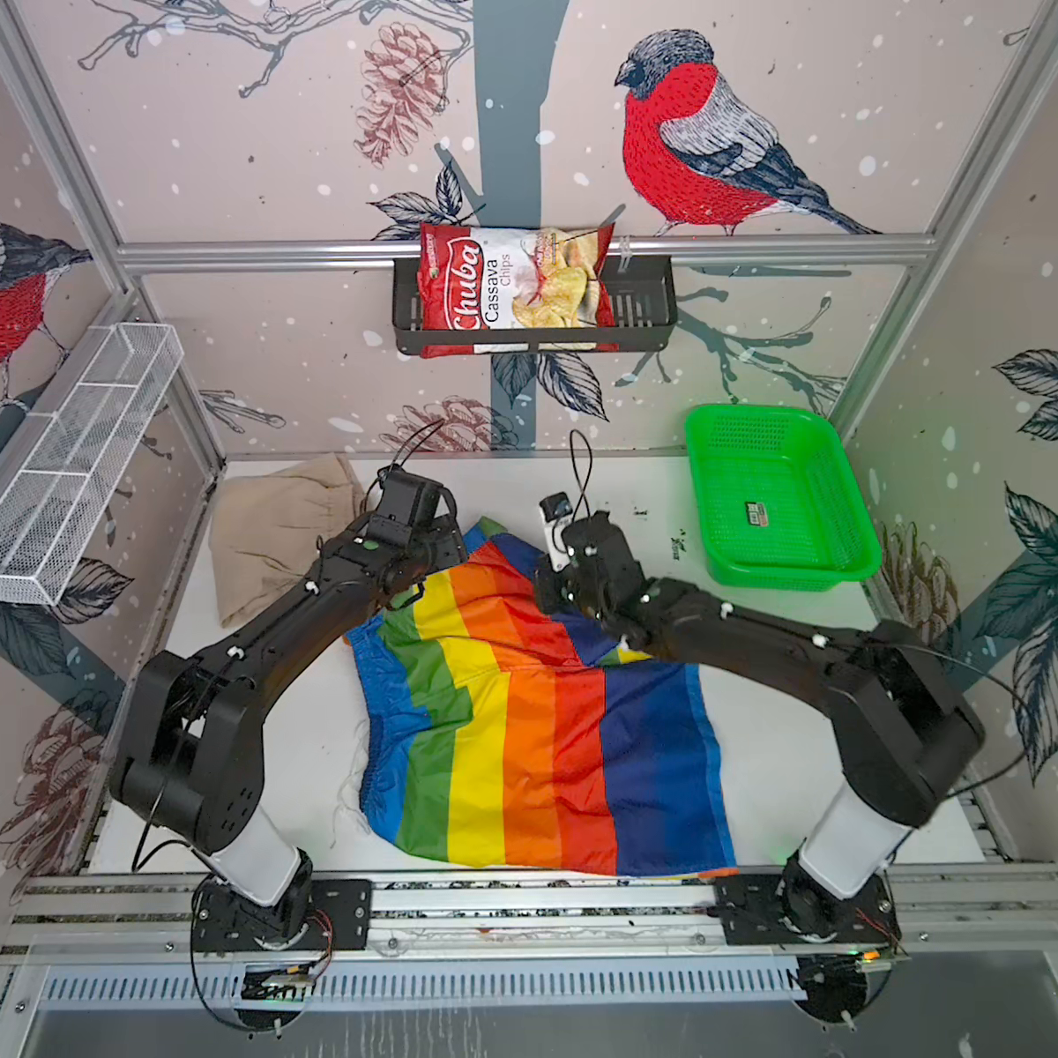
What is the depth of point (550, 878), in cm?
77.6
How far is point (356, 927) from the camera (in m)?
0.732
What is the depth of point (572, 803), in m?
0.808
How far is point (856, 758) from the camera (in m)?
0.485
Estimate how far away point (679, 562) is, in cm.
108.6
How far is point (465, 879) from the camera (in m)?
0.777
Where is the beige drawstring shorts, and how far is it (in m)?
(284, 510), 1.113 m
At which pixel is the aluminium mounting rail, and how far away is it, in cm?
(631, 915), 75.6 cm
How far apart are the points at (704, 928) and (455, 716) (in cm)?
38.2
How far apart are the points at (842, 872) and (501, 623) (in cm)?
51.0
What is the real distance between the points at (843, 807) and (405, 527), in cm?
48.3
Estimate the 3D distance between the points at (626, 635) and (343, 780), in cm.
44.9
